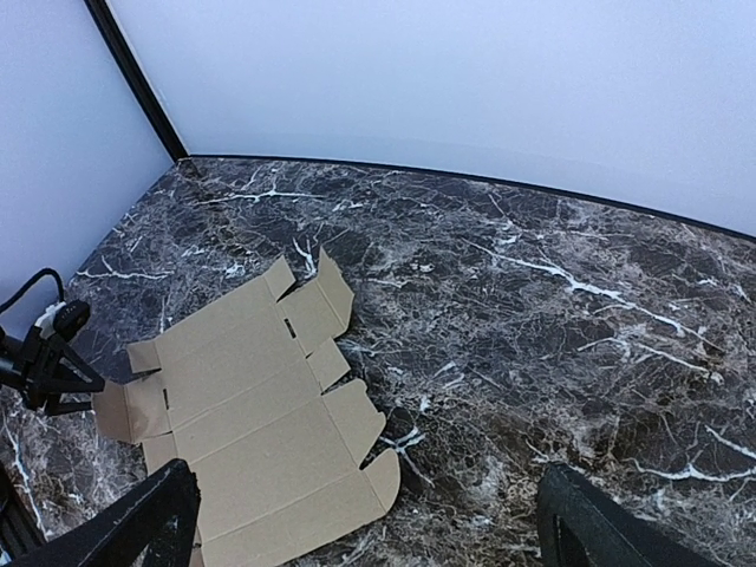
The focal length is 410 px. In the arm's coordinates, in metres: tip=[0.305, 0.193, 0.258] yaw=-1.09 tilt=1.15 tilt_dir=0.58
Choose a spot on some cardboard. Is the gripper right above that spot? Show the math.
Cardboard: at (232, 402)
Going straight down, the gripper lands at: (434, 541)
Gap right in the picture ~ -0.207 m
Gap up in the picture ~ 0.144 m
Picture right, in the arm's axes = (cos(yaw), sin(yaw)) = (cos(-1.09), sin(-1.09)) = (0.462, -0.887)
Picture up, in the arm's axes = (-sin(yaw), cos(yaw)) = (0.887, 0.462)
Move = gap right * picture right + gap up * picture up = -0.207 * (0.462, -0.887) + 0.144 * (0.887, 0.462) = (0.032, 0.250) m
Goal = tip + move = (0.305, 0.193) + (0.032, 0.250) = (0.337, 0.443) m
Distance to move = sqrt(0.032**2 + 0.250**2) = 0.252 m
Lined up (within 0.02 m)? 0.252 >= 0.02, so no
